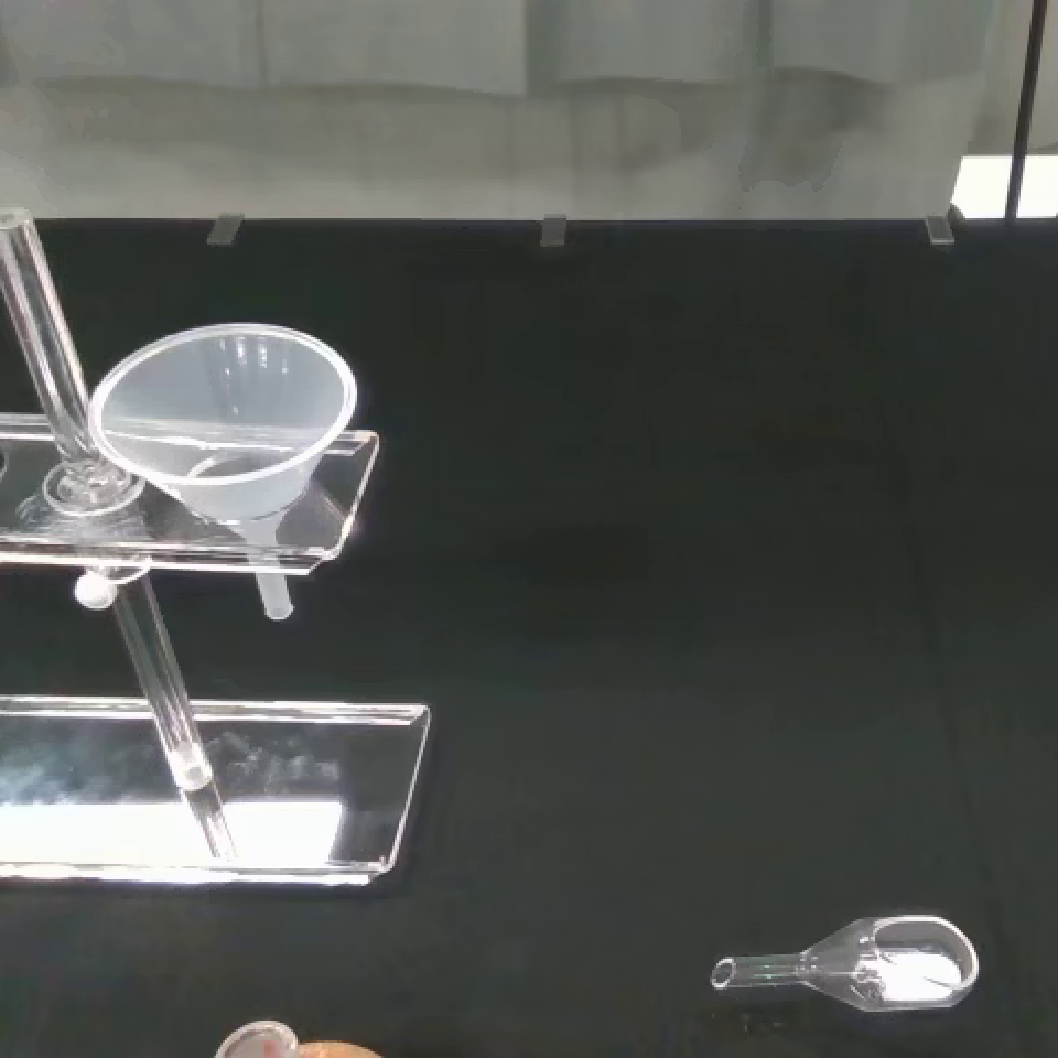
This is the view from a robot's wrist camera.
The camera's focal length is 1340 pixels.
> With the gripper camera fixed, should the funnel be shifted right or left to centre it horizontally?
right
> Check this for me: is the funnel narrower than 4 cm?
no
